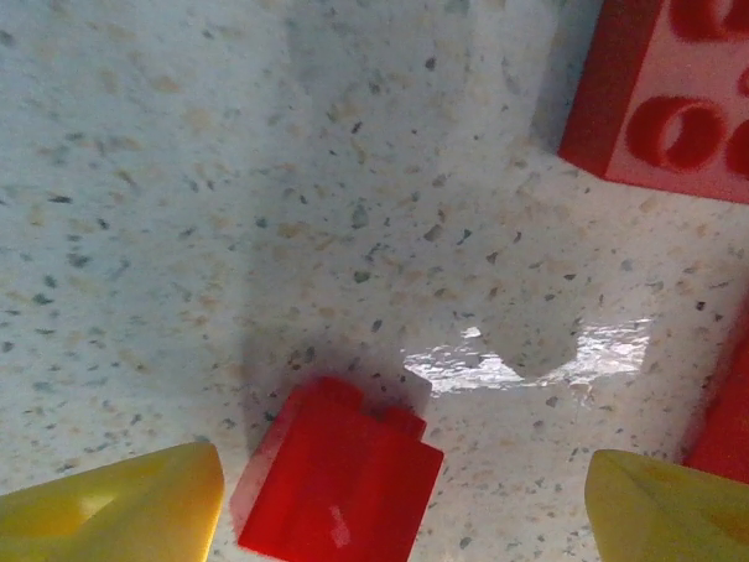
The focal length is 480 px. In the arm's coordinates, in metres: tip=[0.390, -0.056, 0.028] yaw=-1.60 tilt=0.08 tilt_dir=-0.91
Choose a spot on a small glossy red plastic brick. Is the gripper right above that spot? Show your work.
Small glossy red plastic brick: pixel (744, 445)
Spot straight below the gripper: (401, 461)
Gap right in the picture: about 0.070 m
Gap up in the picture: about 0.002 m
Picture right, in the arm's axes = (cos(yaw), sin(yaw)) = (cos(-1.60), sin(-1.60)) = (-0.029, -1.000)
Picture up, in the arm's axes = (-sin(yaw), cos(yaw)) = (1.000, -0.029)
Move = gap right * picture right + gap up * picture up = 0.070 * (-0.029, -1.000) + 0.002 * (1.000, -0.029) = (0.000, -0.070) m
Goal = tip + move = (0.390, -0.056) + (0.000, -0.070) = (0.390, -0.126) m
Length of the move = sqrt(0.000^2 + (-0.070)^2) = 0.070 m
Lined up (within 0.02 m)? 0.070 >= 0.02, so no
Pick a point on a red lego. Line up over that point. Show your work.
Red lego: pixel (342, 500)
Spot straight below the gripper: (401, 461)
Gap right in the picture: about -0.012 m
Gap up in the picture: about -0.005 m
Picture right, in the arm's axes = (cos(yaw), sin(yaw)) = (cos(-1.60), sin(-1.60)) = (-0.029, -1.000)
Picture up, in the arm's axes = (-sin(yaw), cos(yaw)) = (1.000, -0.029)
Move = gap right * picture right + gap up * picture up = -0.012 * (-0.029, -1.000) + (-0.005) * (1.000, -0.029) = (-0.005, 0.012) m
Goal = tip + move = (0.390, -0.056) + (-0.005, 0.012) = (0.385, -0.044) m
Length of the move = sqrt((-0.005)^2 + 0.012^2) = 0.013 m
Lined up already (within 0.02 m)? 0.013 < 0.02, so yes
